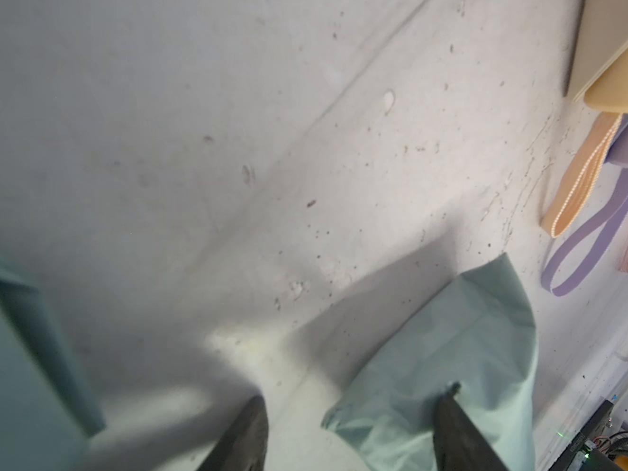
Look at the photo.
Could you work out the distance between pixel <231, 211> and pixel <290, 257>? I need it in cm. 1.9 centimetres
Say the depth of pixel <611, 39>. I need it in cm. 9.7 centimetres
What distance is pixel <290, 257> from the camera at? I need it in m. 0.085 metres
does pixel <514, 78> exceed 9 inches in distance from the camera no
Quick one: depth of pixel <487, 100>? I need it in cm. 9.9 centimetres
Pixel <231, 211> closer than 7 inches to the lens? yes
